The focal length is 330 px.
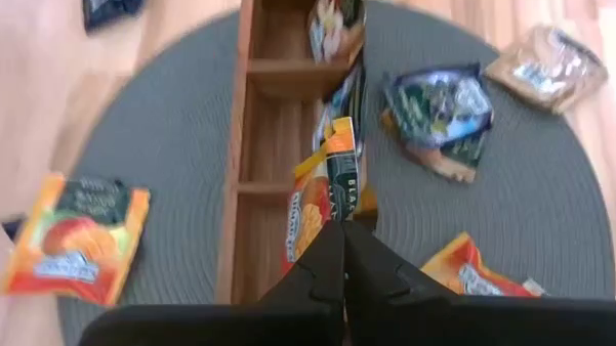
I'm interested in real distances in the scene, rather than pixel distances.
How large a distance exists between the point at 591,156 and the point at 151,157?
31.7cm

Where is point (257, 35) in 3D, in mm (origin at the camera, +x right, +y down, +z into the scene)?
(-35, -96, 233)

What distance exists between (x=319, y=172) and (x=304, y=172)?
0.037 ft

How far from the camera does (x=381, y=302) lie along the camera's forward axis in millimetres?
63

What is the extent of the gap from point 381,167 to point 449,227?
6.0cm

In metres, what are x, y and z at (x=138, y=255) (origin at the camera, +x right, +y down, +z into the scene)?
(-0.114, 0.056, 0.222)

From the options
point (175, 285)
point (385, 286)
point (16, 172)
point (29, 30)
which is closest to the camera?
point (385, 286)

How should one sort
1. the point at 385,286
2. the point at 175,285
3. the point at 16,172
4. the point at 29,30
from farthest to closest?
the point at 29,30
the point at 16,172
the point at 175,285
the point at 385,286

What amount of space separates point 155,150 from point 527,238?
0.871ft

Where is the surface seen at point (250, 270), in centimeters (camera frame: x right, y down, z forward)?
(-3.6, 6.1, 20.4)

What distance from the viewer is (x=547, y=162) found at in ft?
0.759

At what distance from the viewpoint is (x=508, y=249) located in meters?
0.215

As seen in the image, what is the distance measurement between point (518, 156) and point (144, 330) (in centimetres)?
26.1

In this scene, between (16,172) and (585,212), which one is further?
(16,172)

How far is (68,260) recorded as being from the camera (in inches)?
7.87

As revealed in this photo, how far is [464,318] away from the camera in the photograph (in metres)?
0.037

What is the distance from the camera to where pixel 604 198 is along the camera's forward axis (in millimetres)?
224

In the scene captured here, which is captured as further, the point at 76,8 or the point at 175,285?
the point at 76,8

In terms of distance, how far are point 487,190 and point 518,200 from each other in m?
0.021

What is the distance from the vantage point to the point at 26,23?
282 mm

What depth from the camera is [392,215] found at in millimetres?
224

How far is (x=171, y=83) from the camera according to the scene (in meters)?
0.259

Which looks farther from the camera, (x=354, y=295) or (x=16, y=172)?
(x=16, y=172)
